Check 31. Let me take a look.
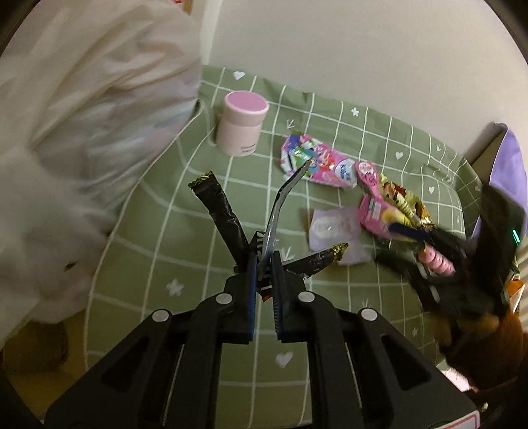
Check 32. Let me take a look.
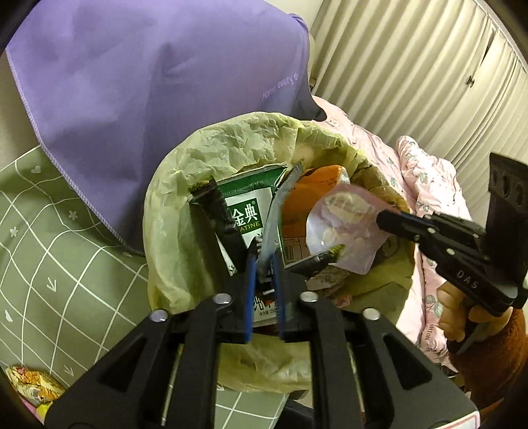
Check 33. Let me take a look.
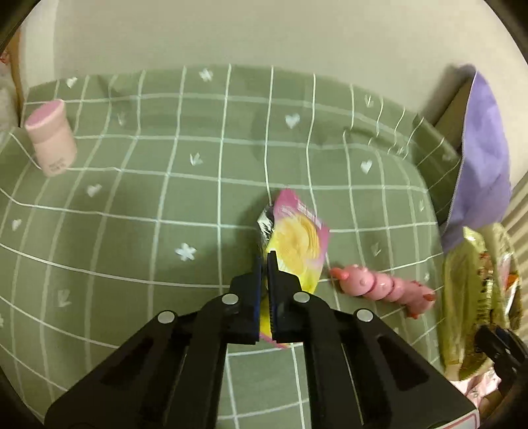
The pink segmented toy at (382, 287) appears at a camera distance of 143 millimeters.
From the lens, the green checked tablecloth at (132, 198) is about 144 millimeters away.
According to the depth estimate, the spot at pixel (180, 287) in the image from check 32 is 101 millimeters from the camera.
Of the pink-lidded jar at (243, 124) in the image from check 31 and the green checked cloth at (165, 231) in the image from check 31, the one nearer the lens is the green checked cloth.
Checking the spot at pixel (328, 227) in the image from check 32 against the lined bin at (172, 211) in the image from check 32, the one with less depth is the lined bin at (172, 211) in the image from check 32.
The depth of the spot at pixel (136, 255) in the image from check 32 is 192 millimeters.
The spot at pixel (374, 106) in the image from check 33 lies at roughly 197 millimeters from the camera.
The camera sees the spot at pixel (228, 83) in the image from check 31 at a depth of 236 millimeters.
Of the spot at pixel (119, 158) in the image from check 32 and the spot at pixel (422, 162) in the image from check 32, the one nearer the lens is the spot at pixel (119, 158) in the image from check 32.
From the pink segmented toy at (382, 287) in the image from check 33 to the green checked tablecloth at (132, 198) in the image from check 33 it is 226 millimeters.
